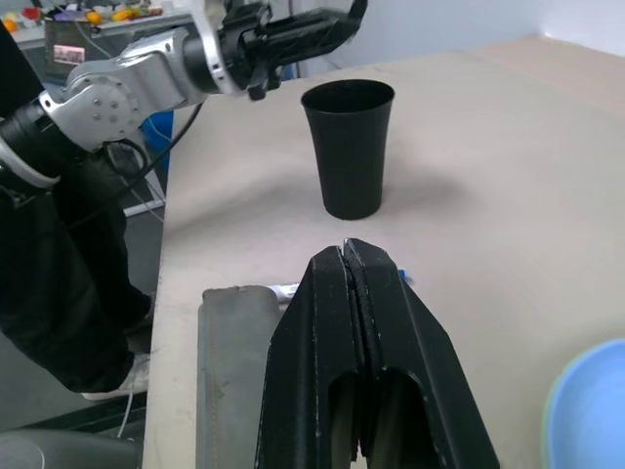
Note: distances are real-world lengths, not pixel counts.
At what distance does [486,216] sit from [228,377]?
262 mm

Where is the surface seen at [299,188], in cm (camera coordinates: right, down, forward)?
(-0.7, -5.1, 41.7)

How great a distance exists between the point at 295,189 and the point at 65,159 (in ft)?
0.698

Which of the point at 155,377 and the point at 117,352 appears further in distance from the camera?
the point at 117,352

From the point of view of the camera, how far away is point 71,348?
2.592ft

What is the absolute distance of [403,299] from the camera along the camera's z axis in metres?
0.069

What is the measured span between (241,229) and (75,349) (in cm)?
64.4

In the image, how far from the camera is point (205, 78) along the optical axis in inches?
11.90

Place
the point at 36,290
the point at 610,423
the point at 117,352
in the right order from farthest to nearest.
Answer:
the point at 117,352
the point at 36,290
the point at 610,423

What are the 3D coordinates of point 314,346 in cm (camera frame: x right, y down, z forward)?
(0.1, 1.8, 6.2)

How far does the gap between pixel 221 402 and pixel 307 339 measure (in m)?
0.172

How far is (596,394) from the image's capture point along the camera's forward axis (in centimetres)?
20.4

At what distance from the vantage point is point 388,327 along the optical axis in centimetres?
6.3

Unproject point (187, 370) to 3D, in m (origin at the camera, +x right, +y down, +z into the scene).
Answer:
(-0.080, 0.092, 0.259)

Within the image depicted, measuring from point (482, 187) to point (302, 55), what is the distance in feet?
0.723

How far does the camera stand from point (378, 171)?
13.43 inches

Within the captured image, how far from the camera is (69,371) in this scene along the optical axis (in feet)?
2.731

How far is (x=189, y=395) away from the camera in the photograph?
0.246 m

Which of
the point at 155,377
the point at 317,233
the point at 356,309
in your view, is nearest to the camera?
the point at 356,309

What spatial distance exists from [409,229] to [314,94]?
14.8 centimetres

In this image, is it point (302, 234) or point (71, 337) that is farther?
point (71, 337)

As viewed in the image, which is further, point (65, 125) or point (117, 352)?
point (117, 352)

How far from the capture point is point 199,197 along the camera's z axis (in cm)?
42.8
